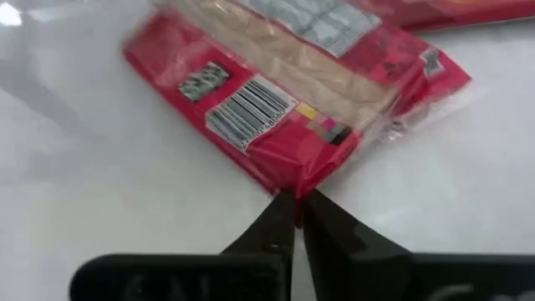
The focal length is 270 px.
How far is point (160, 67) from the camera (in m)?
0.139
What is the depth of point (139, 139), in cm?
13.8
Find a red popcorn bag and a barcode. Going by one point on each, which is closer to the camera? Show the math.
Red popcorn bag: at (419, 15), depth ≈ 13.9 cm
Barcode: at (252, 111), depth ≈ 11.7 cm
Comparison: 11.7 < 13.9
Answer: barcode
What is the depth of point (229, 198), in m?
0.118
